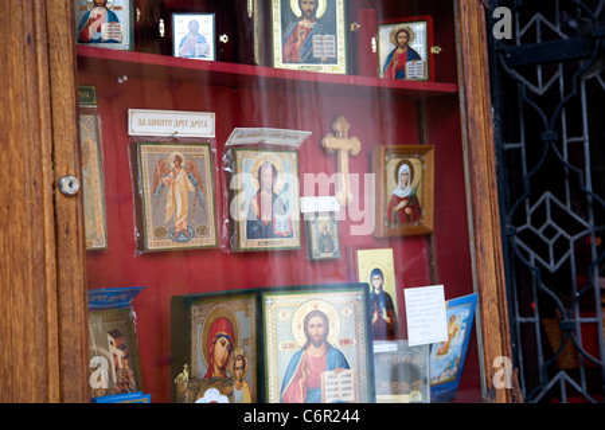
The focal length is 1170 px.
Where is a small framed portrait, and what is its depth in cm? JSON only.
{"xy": [93, 184], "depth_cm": 151.7}
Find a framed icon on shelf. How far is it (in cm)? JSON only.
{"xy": [317, 344], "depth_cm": 167.5}
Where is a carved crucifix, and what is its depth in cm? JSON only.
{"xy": [342, 156], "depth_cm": 178.2}
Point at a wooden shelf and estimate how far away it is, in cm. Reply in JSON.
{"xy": [249, 75], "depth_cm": 165.4}
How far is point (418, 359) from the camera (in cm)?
174.8
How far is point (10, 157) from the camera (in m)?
1.373
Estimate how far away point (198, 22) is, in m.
1.639
